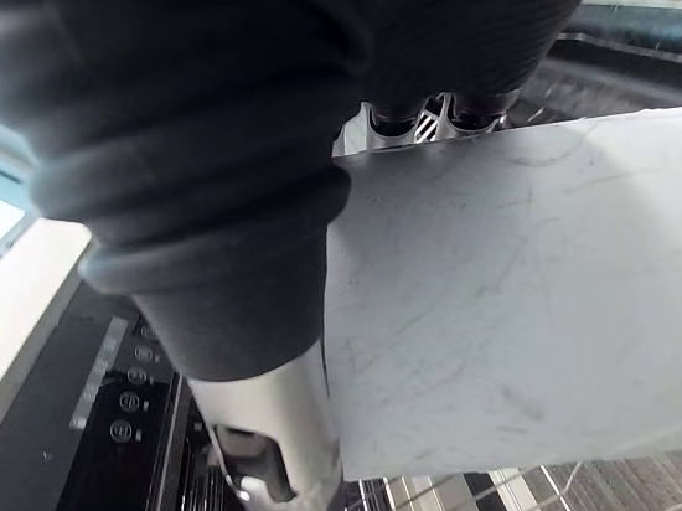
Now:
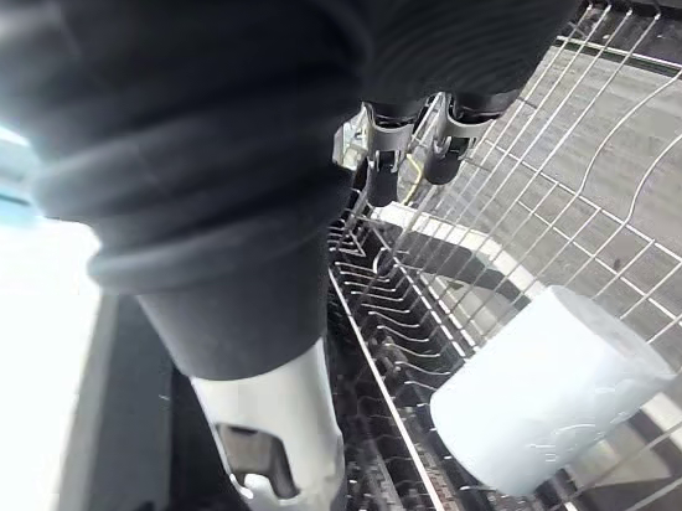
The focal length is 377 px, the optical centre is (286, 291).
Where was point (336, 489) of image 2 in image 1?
on the gripper
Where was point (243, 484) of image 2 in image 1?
on the gripper
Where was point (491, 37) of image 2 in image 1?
on the gripper
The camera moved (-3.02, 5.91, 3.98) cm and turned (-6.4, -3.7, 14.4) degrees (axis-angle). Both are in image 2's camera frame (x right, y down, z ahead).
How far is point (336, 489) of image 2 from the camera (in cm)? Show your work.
Match in image 1: it moves with the camera, so can't triangulate
Estimated depth ≈ 8.0 cm
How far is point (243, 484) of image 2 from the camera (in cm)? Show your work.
Match in image 1: it moves with the camera, so can't triangulate
Estimated depth ≈ 7.4 cm
